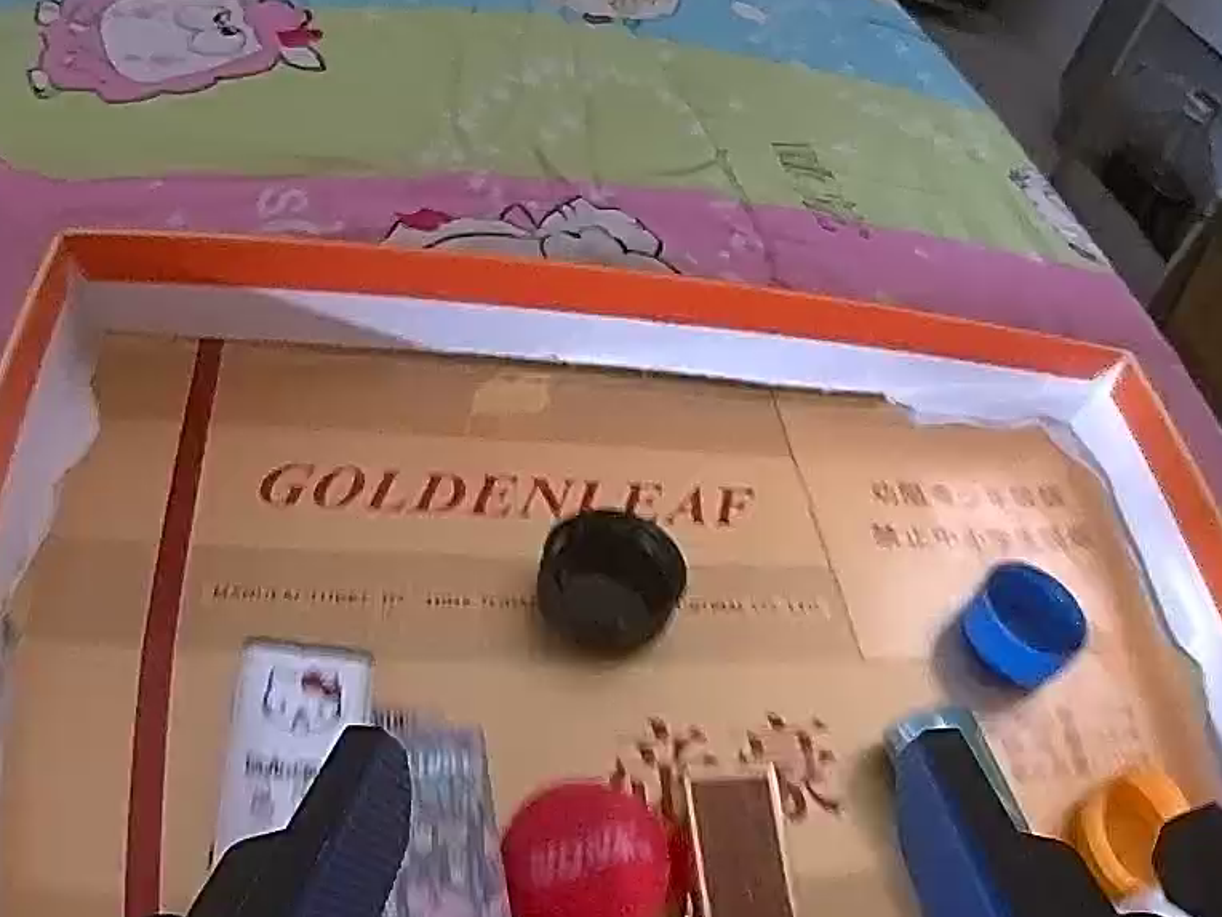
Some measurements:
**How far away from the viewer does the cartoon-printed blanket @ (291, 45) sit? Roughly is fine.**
0.32 metres

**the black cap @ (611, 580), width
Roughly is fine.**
0.03 metres

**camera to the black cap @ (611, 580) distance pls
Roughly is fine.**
0.20 metres

